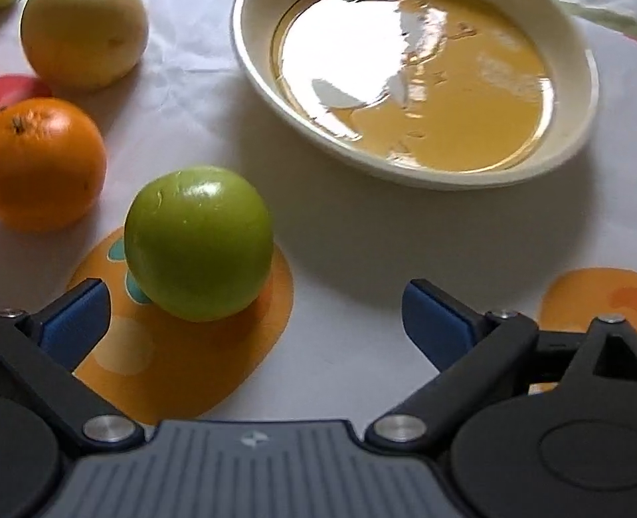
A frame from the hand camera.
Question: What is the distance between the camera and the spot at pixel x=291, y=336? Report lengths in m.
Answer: It's about 0.190 m away.

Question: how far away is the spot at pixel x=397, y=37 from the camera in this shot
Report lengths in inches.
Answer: Looks like 10.0 in.

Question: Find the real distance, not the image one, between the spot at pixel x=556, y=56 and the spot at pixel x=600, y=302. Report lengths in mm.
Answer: ~140 mm

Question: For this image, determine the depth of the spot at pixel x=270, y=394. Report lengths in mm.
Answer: The camera is 180 mm from the spot at pixel x=270, y=394.

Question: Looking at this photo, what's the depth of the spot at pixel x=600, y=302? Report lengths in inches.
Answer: That's 7.9 in.

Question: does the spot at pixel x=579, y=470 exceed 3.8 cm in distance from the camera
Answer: yes

